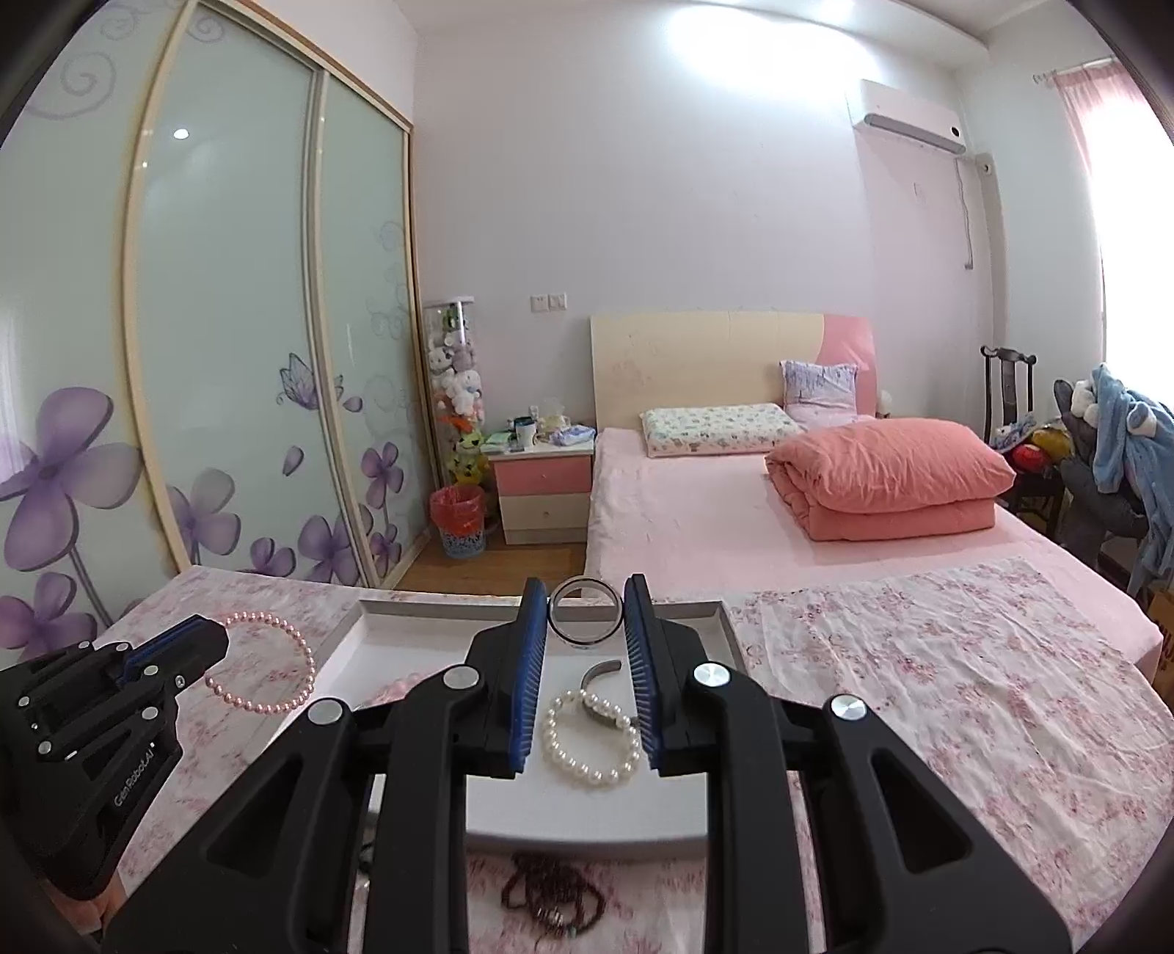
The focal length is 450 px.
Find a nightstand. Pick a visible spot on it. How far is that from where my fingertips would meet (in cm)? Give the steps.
Where the fingertips would meet: pixel (590, 601), depth ≈ 12.9 cm
Nightstand: pixel (544, 485), depth ≈ 200.5 cm
Forward = object depth - fingertip depth = 200.5 - 12.9 = 187.6 cm
Right of the fingertips ≈ -18.8 cm
Down from the fingertips ≈ 0.3 cm
Straight-line distance = √(forward² + right² + down²) = √(187.6² + (-18.8)² + 0.3²) = 188.5 cm
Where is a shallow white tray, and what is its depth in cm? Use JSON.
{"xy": [650, 816], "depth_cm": 20.1}
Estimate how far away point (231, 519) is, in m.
0.951
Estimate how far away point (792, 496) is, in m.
1.271
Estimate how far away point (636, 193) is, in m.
1.900
